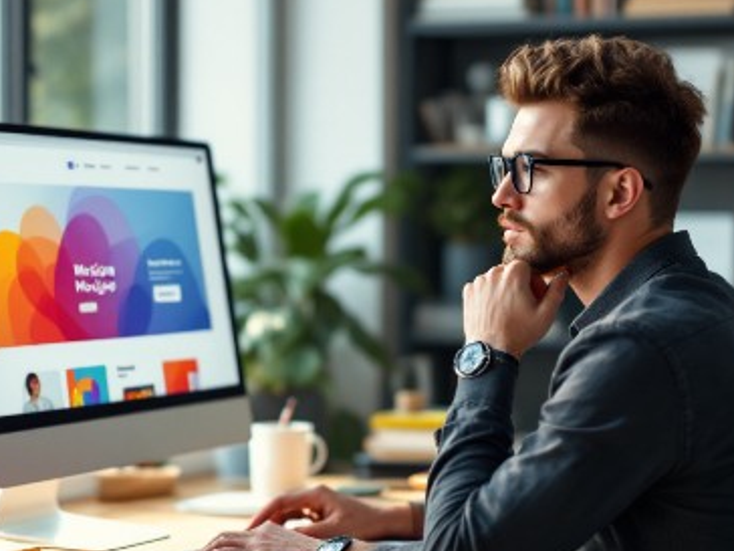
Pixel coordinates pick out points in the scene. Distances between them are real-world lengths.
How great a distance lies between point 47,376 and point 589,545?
0.75m

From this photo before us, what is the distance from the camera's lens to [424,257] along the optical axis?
4.60m

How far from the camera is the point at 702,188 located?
4.50m

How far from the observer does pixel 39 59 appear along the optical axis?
3.96m

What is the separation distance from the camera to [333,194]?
437 centimetres

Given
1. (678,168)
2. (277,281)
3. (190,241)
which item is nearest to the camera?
(678,168)

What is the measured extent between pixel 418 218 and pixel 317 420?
40.7 inches

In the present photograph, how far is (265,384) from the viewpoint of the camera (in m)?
3.69

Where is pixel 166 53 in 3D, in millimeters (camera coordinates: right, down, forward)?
(-474, -525, 4250)

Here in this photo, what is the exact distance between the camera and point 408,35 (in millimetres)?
4381

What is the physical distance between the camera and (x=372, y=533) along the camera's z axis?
2.39 meters

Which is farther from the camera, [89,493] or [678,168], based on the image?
[89,493]

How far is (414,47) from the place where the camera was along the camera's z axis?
14.5 feet

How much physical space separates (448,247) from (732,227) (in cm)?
69

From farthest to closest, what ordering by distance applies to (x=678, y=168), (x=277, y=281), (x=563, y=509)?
(x=277, y=281) → (x=678, y=168) → (x=563, y=509)

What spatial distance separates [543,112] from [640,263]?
0.22 meters

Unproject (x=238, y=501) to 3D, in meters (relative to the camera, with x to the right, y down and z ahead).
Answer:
(-0.20, 0.35, 2.79)

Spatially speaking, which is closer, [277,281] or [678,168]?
[678,168]

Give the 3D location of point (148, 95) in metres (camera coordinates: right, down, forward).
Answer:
(-0.52, -0.42, 4.23)

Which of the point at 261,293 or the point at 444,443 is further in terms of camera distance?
the point at 261,293

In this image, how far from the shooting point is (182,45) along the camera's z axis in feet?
14.2

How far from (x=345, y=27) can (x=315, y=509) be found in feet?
7.10

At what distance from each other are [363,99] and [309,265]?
537 mm
